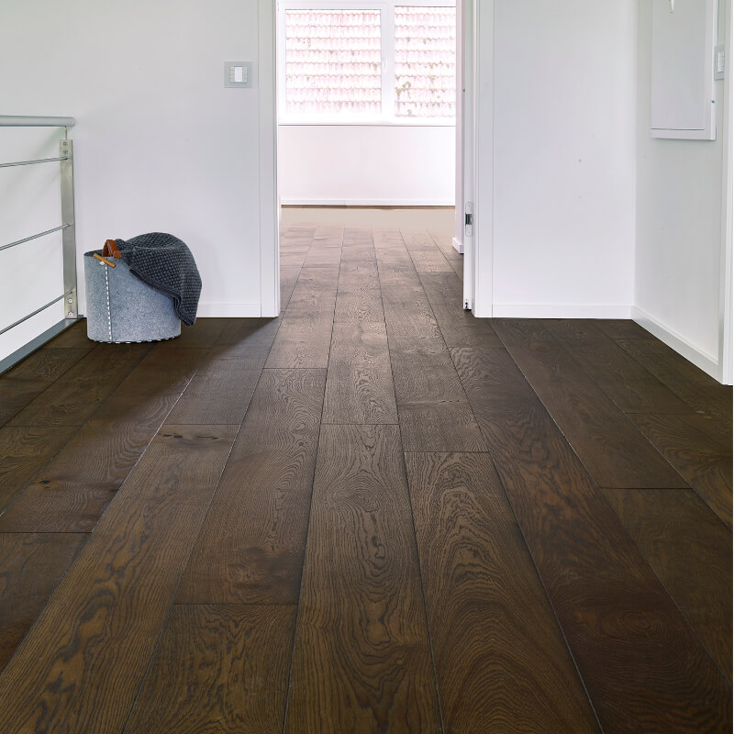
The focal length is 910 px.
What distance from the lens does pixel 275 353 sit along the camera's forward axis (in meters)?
3.17

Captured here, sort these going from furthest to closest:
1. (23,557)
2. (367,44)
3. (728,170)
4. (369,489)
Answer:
1. (367,44)
2. (728,170)
3. (369,489)
4. (23,557)

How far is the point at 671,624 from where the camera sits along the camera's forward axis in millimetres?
1354

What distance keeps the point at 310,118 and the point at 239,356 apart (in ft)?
21.7

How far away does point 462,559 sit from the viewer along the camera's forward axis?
1584 mm

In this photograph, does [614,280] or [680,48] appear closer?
[680,48]

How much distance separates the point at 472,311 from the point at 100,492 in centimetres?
231

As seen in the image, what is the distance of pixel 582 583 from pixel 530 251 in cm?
244

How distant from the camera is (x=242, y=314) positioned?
3.82 meters

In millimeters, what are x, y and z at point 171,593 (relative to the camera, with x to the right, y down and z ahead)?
(-315, 363, 1461)

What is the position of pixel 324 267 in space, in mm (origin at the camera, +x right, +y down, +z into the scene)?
(-246, -574, 5246)

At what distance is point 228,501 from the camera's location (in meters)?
1.85

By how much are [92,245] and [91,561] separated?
2.42 m

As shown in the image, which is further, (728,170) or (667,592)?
(728,170)

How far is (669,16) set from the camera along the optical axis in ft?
10.4

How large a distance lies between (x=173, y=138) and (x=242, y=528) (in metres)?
2.36

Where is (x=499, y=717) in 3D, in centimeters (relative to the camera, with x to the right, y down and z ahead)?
(17, 44, 114)

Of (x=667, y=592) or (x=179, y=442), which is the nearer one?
(x=667, y=592)

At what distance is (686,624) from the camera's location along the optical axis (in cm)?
135

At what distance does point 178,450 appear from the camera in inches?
84.9

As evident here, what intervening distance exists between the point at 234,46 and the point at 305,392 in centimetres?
165

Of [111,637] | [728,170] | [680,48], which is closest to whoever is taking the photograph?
[111,637]

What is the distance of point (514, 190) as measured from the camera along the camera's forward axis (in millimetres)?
3709
